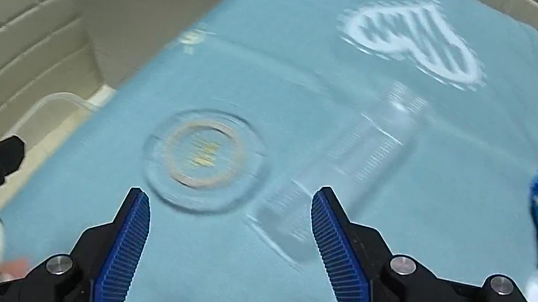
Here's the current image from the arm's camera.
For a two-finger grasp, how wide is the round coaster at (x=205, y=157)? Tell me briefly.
87 millimeters
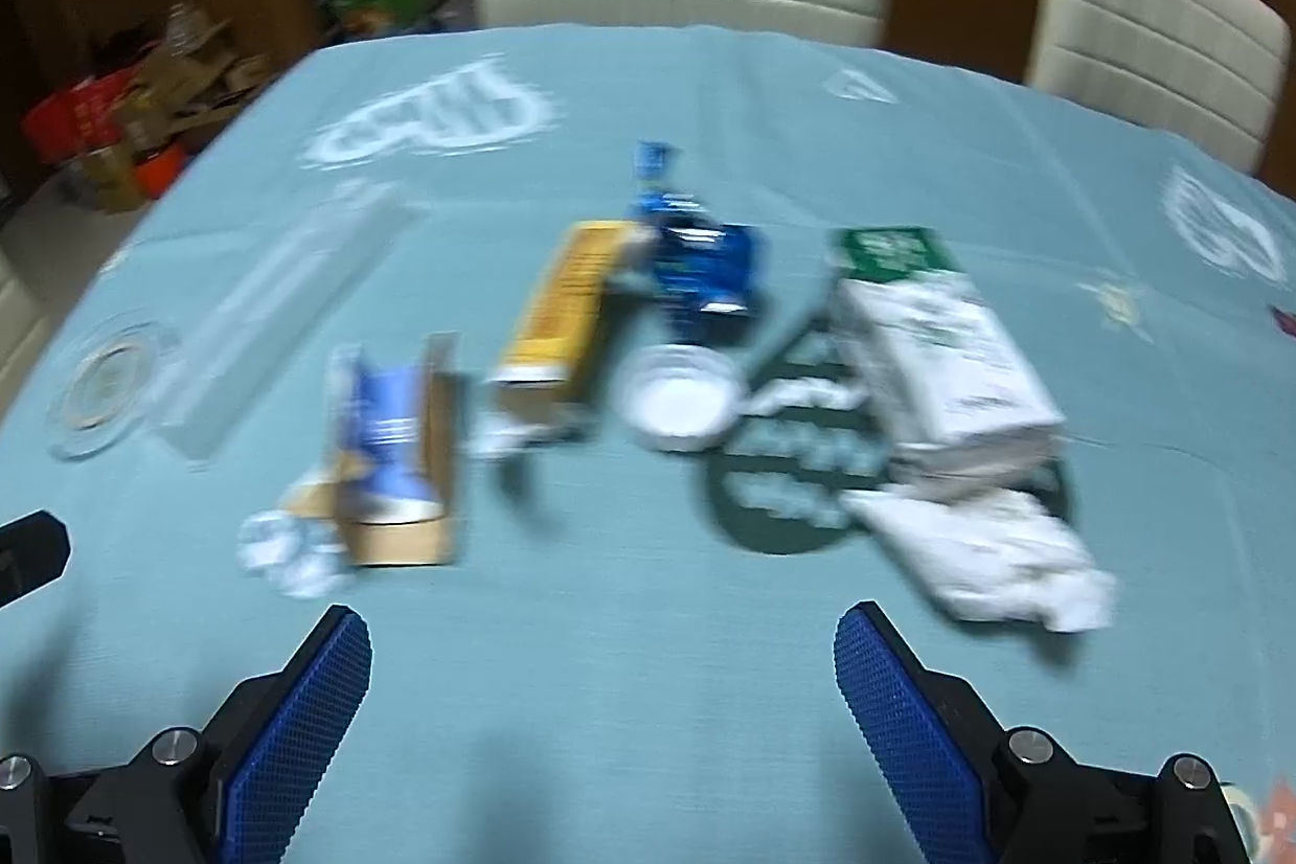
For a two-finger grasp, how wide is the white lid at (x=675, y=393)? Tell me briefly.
44 millimeters
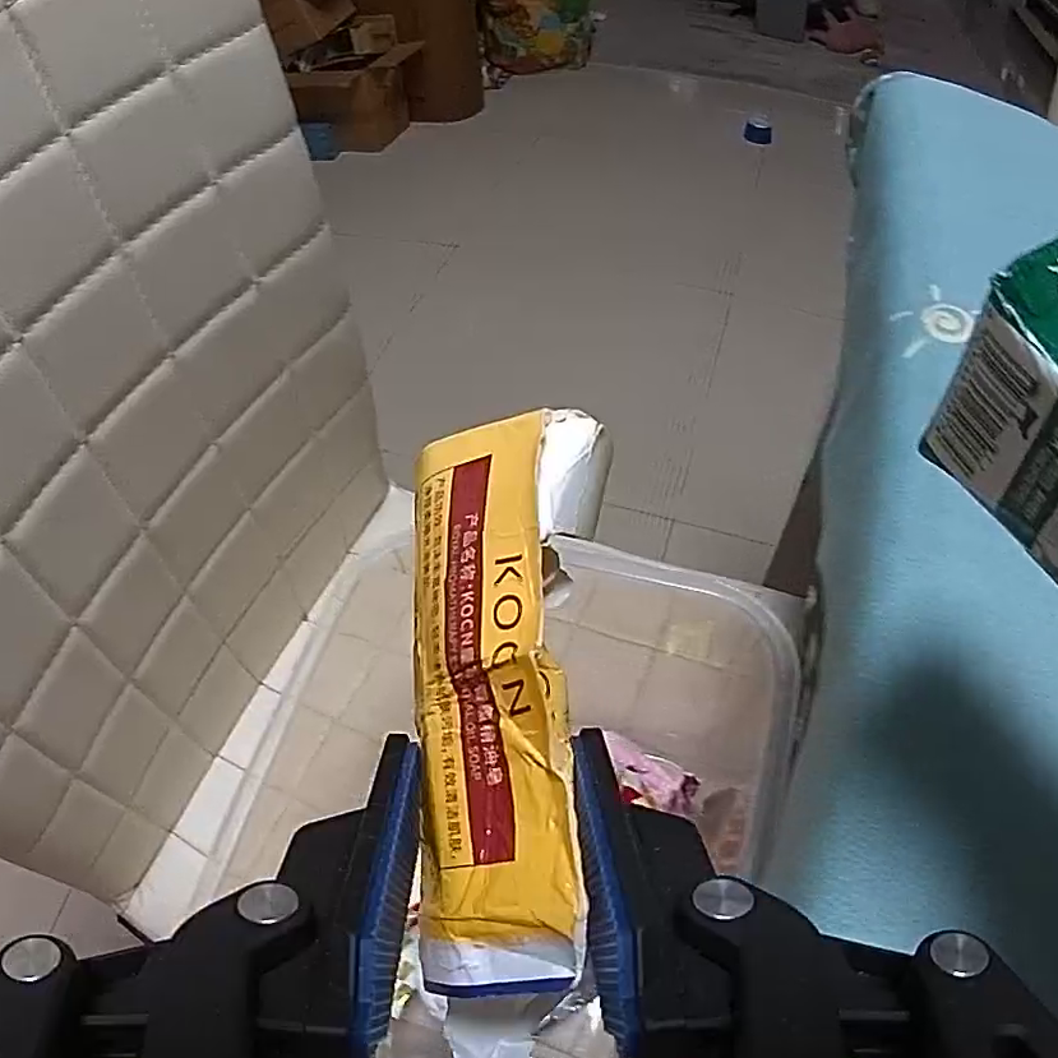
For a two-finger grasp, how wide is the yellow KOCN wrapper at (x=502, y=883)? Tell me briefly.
21 millimeters
